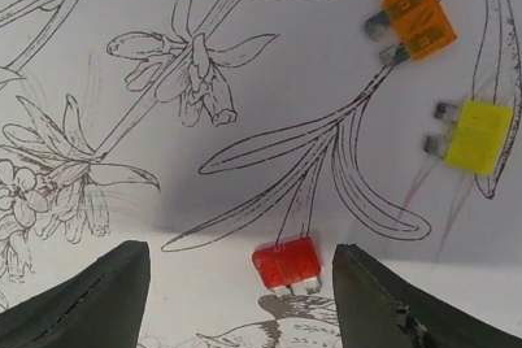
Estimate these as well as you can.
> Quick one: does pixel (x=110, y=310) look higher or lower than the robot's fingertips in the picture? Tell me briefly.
Pixel (x=110, y=310) is lower in the picture.
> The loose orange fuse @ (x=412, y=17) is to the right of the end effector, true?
Yes.
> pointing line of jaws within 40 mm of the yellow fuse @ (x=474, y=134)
No.
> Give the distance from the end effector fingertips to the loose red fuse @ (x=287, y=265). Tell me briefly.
I estimate 20 mm.
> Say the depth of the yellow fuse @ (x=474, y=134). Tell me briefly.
Estimated at 137 mm.
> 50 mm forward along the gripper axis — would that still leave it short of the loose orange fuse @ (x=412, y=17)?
No.
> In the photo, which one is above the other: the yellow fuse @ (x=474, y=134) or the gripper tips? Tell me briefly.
In the photo, the yellow fuse @ (x=474, y=134) is above the gripper tips.
